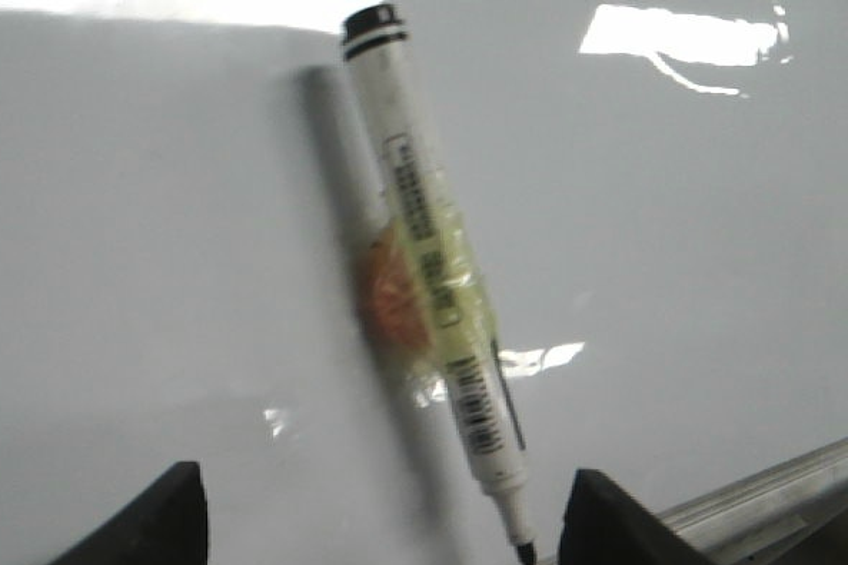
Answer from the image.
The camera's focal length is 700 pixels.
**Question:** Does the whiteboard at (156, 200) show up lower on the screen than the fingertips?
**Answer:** No

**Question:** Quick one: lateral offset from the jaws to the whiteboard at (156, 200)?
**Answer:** Left: 5.0 cm

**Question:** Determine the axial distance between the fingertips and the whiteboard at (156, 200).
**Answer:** 5.5 cm

